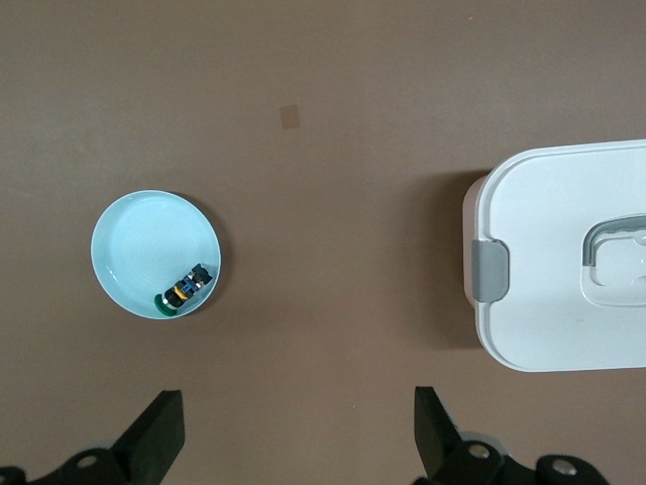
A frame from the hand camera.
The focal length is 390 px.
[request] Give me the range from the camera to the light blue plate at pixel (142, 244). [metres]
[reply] 0.566 metres
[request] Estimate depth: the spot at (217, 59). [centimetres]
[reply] 52.1 centimetres
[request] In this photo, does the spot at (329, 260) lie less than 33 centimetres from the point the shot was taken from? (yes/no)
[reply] No
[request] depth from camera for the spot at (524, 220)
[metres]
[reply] 0.396 metres
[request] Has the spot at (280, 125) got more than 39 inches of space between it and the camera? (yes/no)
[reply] No
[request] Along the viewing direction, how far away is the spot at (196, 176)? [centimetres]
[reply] 54.8 centimetres
